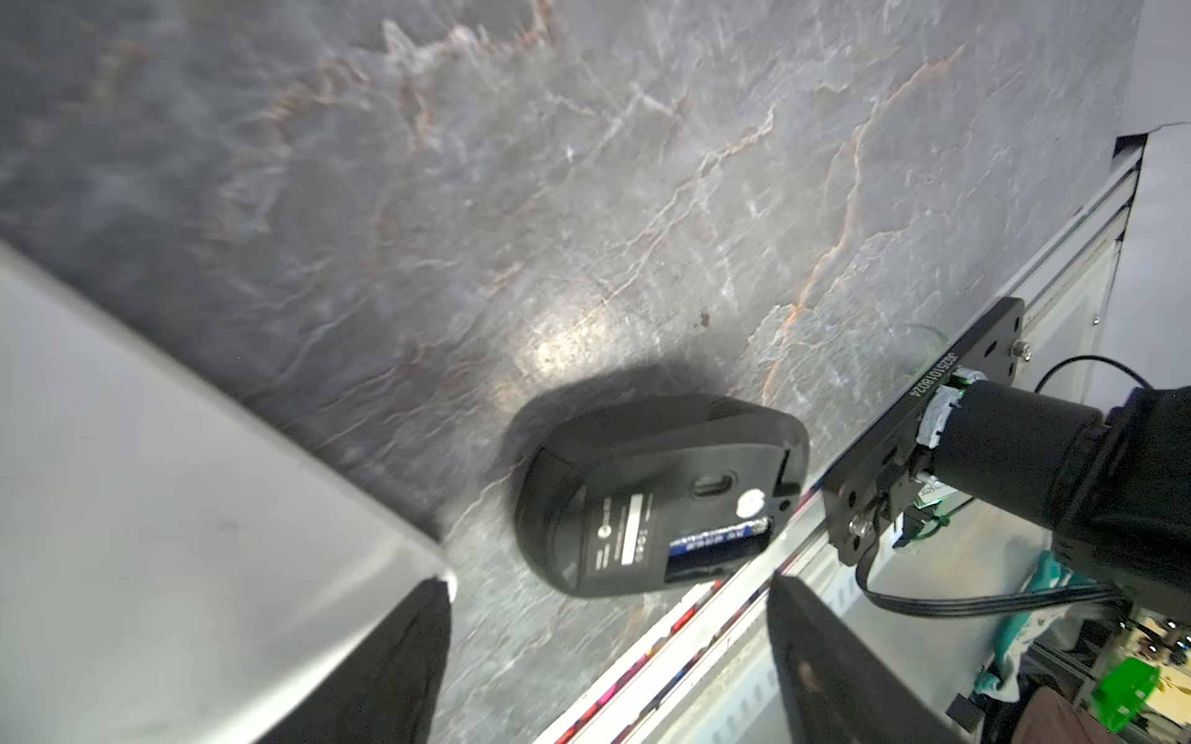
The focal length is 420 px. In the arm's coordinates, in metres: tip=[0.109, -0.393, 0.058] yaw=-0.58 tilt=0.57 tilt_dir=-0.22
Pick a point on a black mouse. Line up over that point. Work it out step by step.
Black mouse: pixel (658, 496)
Going straight down, the gripper lands at: (564, 552)
Gap right in the picture ≈ 0.026 m
Gap up in the picture ≈ 0.011 m
Picture right, in the arm's axes = (cos(yaw), sin(yaw)) = (cos(-0.58), sin(-0.58)) = (0.836, -0.548)
Picture up, in the arm's axes = (-sin(yaw), cos(yaw)) = (0.548, 0.836)
Move = gap right × picture right + gap up × picture up = 0.026 × (0.836, -0.548) + 0.011 × (0.548, 0.836) = (0.028, -0.005) m
New position = tip + move = (0.109, -0.393) + (0.028, -0.005) = (0.137, -0.398) m
Distance to move = √(0.028² + (-0.005)²) = 0.028 m
Lined up to begin with (within 0.02 m)? 0.028 ≥ 0.02, so no
